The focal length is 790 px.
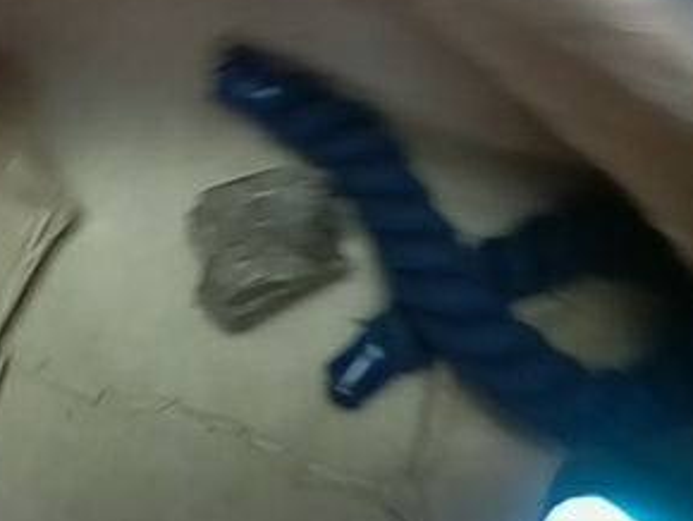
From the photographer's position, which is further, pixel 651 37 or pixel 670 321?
pixel 670 321

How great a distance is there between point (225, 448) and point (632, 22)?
13.1cm

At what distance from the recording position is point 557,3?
0.335ft

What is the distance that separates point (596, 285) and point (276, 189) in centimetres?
7.1

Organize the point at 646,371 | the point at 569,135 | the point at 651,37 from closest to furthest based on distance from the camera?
1. the point at 651,37
2. the point at 569,135
3. the point at 646,371

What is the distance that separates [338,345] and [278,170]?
4.6cm

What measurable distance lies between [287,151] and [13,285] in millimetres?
72

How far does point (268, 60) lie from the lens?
175mm

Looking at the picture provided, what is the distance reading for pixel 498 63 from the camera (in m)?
0.138

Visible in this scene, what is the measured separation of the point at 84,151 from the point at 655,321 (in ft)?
0.434

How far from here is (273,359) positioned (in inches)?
7.43

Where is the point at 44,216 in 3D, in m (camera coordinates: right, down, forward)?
(-0.071, -0.010, 0.180)

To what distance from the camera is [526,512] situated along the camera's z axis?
0.192m

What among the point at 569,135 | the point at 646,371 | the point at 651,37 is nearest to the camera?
the point at 651,37

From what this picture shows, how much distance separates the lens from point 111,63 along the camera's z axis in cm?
17.9

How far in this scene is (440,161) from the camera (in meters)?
0.183

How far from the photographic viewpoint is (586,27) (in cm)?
10.3

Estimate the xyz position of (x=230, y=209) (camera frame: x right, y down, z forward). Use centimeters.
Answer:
(-2.4, -1.1, 16.4)

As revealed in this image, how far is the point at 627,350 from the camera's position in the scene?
176mm

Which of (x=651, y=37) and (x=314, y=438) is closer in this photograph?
(x=651, y=37)

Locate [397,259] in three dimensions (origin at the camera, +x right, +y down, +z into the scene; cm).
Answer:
(1.1, 0.0, 16.9)

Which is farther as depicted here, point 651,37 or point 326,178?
point 326,178

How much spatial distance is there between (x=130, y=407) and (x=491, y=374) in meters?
0.083
